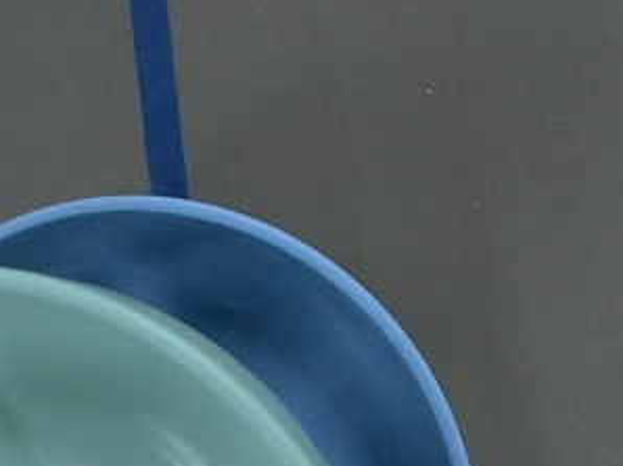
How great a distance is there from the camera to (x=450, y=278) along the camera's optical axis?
0.245m

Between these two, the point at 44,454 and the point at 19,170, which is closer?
the point at 44,454

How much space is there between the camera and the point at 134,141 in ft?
0.823

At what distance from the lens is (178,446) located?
0.649 feet

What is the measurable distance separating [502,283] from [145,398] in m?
0.097

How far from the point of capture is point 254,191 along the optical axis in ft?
0.816

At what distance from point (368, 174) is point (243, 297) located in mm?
45

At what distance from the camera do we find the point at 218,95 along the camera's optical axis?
24.8 centimetres

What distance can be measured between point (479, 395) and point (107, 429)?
0.314ft

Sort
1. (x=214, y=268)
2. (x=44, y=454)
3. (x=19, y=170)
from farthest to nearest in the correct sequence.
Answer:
1. (x=19, y=170)
2. (x=214, y=268)
3. (x=44, y=454)

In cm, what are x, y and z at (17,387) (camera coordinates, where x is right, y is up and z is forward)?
(-5.9, -3.1, 19.6)

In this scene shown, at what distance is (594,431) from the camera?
244mm

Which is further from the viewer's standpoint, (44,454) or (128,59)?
(128,59)

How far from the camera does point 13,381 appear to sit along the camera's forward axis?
195mm

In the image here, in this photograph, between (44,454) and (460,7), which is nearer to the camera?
(44,454)

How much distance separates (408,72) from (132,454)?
0.113 m

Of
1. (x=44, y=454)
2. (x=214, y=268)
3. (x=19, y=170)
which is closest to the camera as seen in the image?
(x=44, y=454)

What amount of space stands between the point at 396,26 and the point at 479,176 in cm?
4.3

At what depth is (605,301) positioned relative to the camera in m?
0.241

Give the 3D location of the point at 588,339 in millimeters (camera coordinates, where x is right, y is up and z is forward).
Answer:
(68, -26, 242)

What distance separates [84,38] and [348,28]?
0.069 meters

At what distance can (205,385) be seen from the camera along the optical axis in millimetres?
187

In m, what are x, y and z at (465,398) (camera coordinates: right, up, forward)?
(0.038, -0.041, 0.247)
